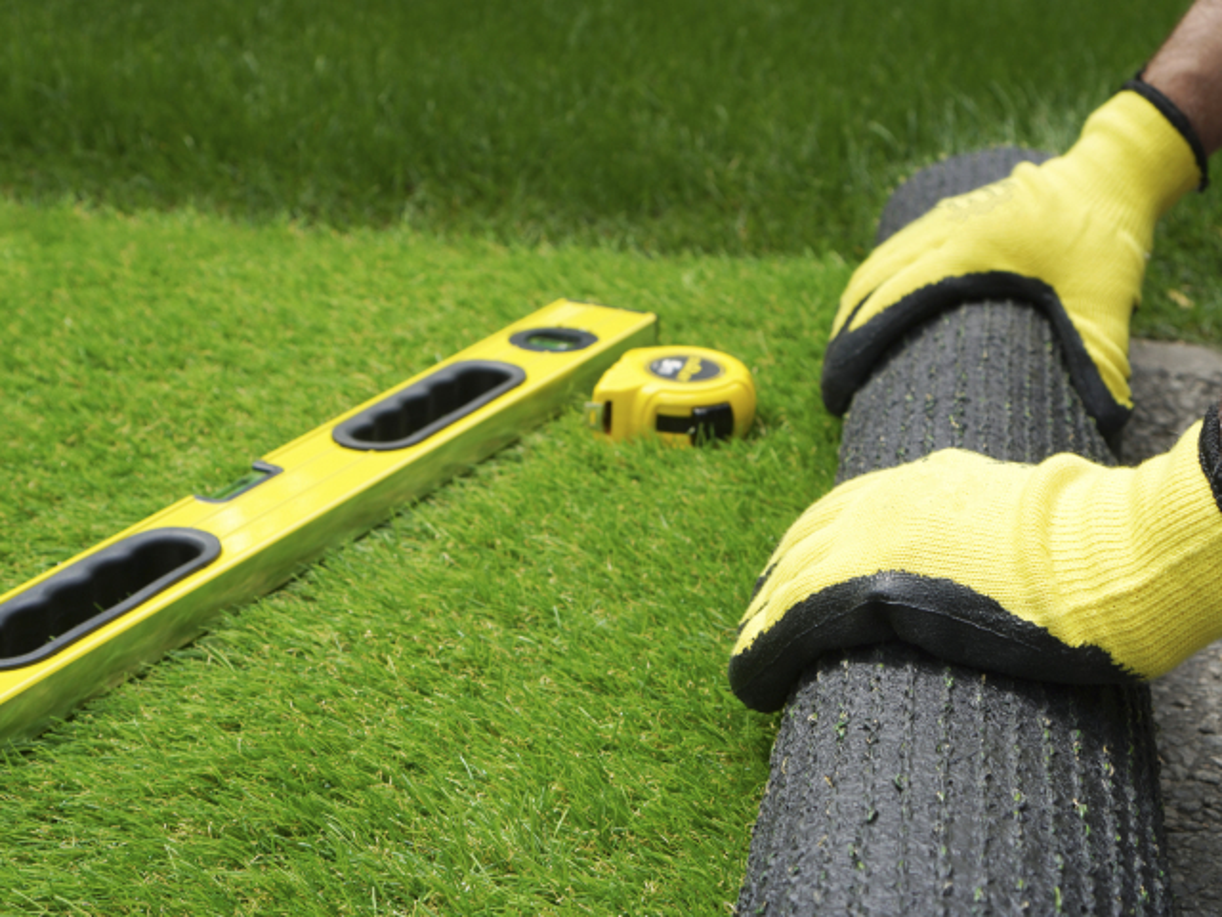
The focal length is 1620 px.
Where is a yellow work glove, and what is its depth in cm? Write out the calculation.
Position in the image: (1033, 253)
Opposite edges: (823, 375), (1201, 157)
Apparent span = sqrt((1201 - 823)^2 + (375 - 157)^2) = 436 px
True span ≈ 19.0 cm
Depth = focal length * true span / apparent span = 1620 * 19.0 / 436 = 70.6 cm
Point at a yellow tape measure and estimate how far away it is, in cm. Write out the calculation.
Position in the image: (674, 396)
Opposite edges: (587, 404), (755, 394)
Apparent span = sqrt((755 - 587)^2 + (404 - 394)^2) = 168 px
True span ≈ 8.0 cm
Depth = focal length * true span / apparent span = 1620 * 8.0 / 168 = 77.1 cm
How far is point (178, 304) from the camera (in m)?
0.929
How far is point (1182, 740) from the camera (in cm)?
61.7
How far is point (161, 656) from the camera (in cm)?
63.9
